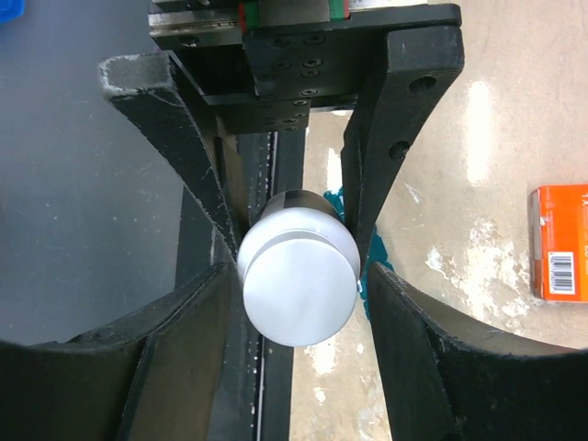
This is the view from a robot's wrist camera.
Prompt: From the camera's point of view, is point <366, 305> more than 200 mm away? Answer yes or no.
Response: yes

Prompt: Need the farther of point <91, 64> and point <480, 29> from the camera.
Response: point <91, 64>

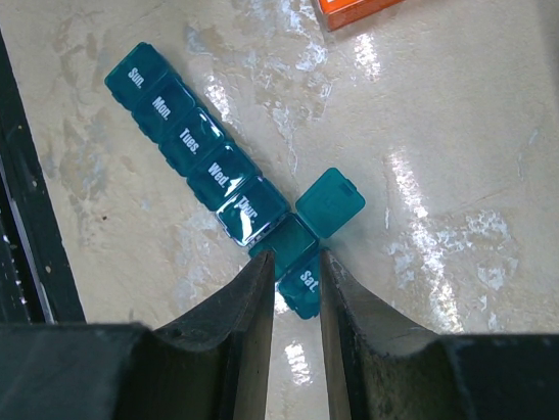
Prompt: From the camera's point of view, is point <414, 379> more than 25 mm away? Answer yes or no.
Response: yes

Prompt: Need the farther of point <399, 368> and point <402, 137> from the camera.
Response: point <402, 137>

